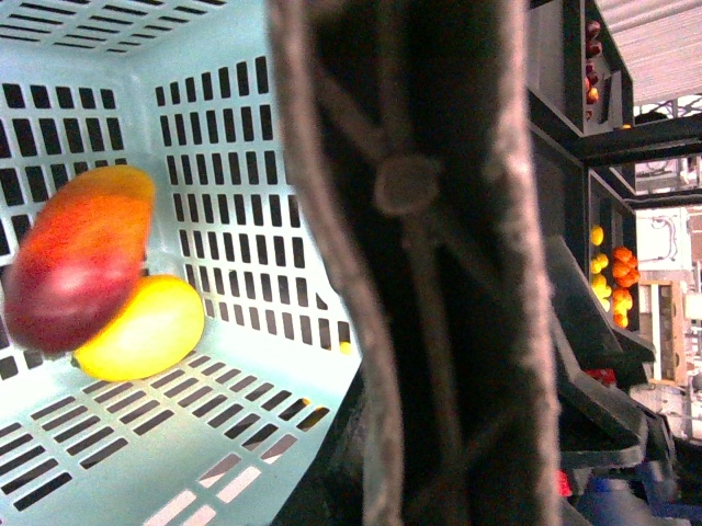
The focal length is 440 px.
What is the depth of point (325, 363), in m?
0.301
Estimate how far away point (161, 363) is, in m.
0.299
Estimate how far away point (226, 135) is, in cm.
28.2
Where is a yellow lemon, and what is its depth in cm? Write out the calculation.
Location: (143, 329)
Edges: (105, 380), (192, 287)
Size in pixels = sqrt((192 - 105)**2 + (380 - 287)**2) = 127 px
True size ~ 8.2 cm
Depth = focal length * true size / size in pixels = 440 * 8.2 / 127 = 28.4 cm
